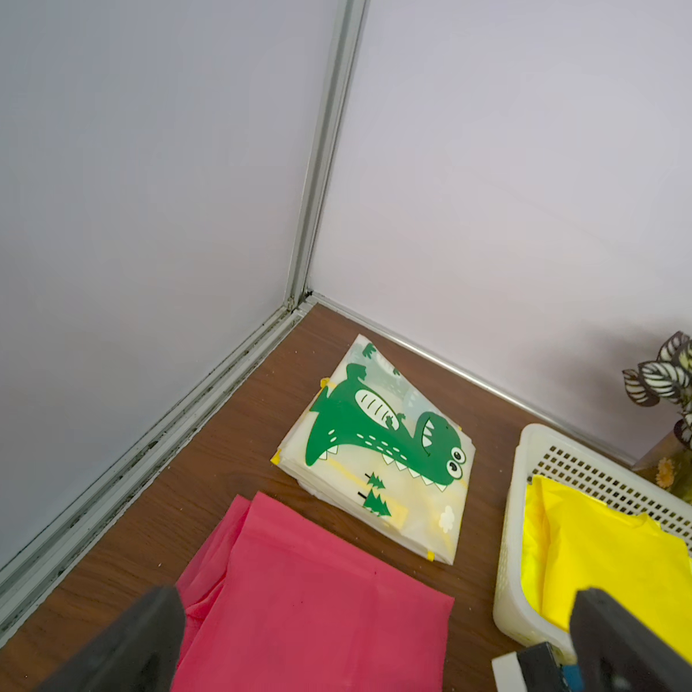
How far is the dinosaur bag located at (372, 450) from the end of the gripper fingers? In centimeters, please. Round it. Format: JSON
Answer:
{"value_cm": 38}
